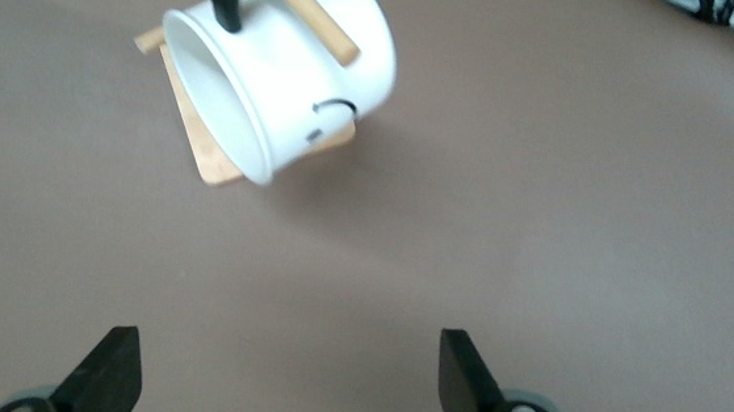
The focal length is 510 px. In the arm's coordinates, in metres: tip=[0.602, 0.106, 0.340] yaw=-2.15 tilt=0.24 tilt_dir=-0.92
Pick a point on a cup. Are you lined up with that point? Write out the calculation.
Cup: pixel (290, 67)
Spot straight below the gripper: (286, 275)
Offset right in the image ≈ 0.002 m
Offset up in the image ≈ 0.115 m
Image right, in the arm's axes = (cos(yaw), sin(yaw)) = (cos(-2.15), sin(-2.15)) = (-0.547, -0.837)
Image up, in the arm's axes = (-sin(yaw), cos(yaw)) = (0.837, -0.547)
Move = offset right × image right + offset up × image up = 0.002 × (-0.547, -0.837) + 0.115 × (0.837, -0.547) = (0.095, -0.065) m
Target = tip + move = (0.602, 0.106) + (0.095, -0.065) = (0.697, 0.041) m
Length of the move = √(0.095² + (-0.065)²) = 0.115 m
Lined up (within 0.02 m)? 0.115 ≥ 0.02, so no
